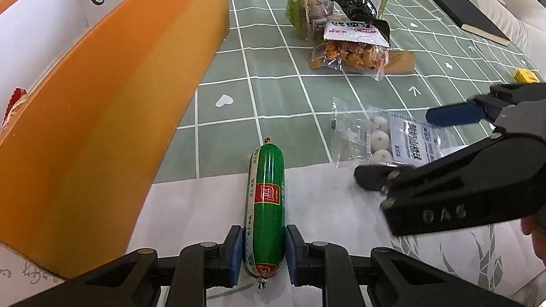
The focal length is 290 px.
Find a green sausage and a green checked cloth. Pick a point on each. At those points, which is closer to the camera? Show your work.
Green sausage: pixel (266, 200), depth ≈ 15.1 cm
Green checked cloth: pixel (266, 81), depth ≈ 24.7 cm
Compare the depths: 15.1 < 24.7
Answer: green sausage
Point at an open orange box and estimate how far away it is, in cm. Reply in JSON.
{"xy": [112, 92], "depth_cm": 11.8}
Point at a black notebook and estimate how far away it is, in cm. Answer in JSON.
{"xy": [465, 12], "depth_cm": 41.2}
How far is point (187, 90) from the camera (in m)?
0.22
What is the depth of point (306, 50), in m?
0.28
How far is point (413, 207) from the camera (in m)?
0.12
